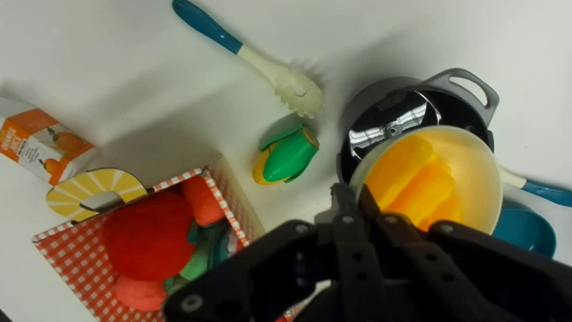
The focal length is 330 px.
Compute the depth of the teal dish at x=524, y=232 in camera coordinates. Roughly is fine. Answer: 15 inches
Which lies at the greater depth: the pasta spoon at x=267, y=66 or the white bowl at x=478, y=180? Answer: the pasta spoon
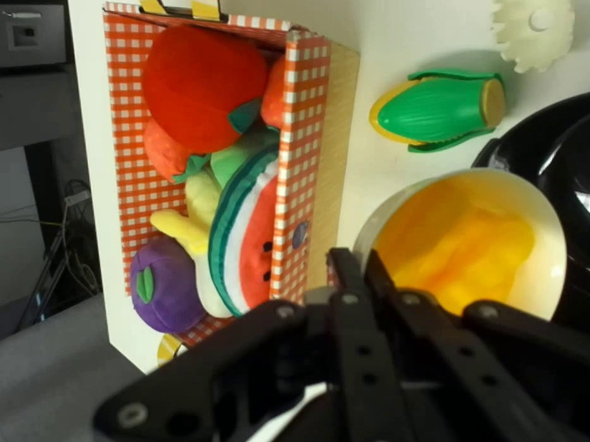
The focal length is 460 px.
Compute the depth of the white bowl at x=547, y=268 in camera coordinates. Roughly is fine. Answer: 8 inches
Which lies at the greater depth: the point at x=516, y=201 or the point at x=574, y=270? Answer: the point at x=574, y=270
